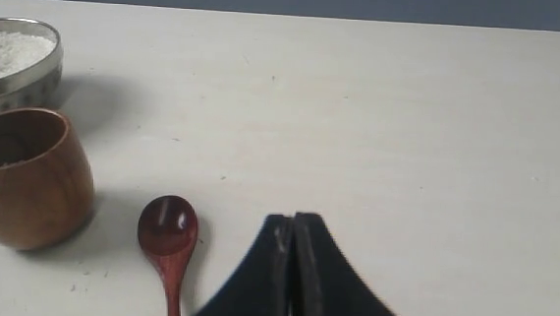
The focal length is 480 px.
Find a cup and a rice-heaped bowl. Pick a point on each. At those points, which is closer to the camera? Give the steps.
Cup: pixel (28, 183), depth ≈ 29.7 cm
Rice-heaped bowl: pixel (34, 86), depth ≈ 42.5 cm
Depths: 29.7 < 42.5
Closer to the camera: cup
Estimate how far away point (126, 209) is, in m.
0.368
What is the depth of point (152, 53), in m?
0.580
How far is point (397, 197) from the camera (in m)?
0.385
